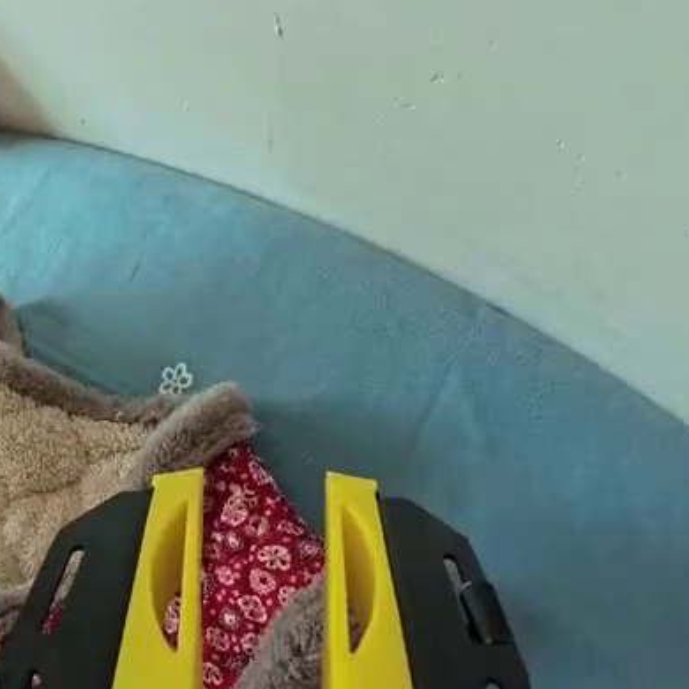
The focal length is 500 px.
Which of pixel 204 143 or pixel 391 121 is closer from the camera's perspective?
pixel 391 121

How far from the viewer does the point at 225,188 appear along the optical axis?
0.390m

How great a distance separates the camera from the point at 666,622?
22.0 cm

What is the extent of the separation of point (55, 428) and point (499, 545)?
262mm

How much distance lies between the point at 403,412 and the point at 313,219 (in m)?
0.163

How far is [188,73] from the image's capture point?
31.5 centimetres

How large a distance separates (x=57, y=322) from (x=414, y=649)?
35.6 cm

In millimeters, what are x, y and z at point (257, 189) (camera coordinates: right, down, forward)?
(-64, -121, 379)

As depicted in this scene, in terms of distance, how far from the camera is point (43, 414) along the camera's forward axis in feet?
0.834

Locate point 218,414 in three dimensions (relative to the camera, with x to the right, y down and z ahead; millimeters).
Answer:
(-61, 33, 234)

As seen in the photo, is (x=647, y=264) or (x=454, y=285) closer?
(x=647, y=264)

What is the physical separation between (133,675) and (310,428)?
0.745 feet

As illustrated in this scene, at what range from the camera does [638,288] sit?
253mm

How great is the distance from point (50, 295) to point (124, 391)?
0.122 meters

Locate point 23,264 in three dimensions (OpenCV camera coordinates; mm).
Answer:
(-265, -83, 369)

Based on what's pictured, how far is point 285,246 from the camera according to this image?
1.160 ft

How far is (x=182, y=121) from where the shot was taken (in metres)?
0.360

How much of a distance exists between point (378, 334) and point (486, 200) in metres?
0.103

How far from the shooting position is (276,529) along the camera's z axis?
0.223 meters

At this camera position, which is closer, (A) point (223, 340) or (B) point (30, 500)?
(B) point (30, 500)

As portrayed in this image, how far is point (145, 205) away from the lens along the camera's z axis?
1.269 ft
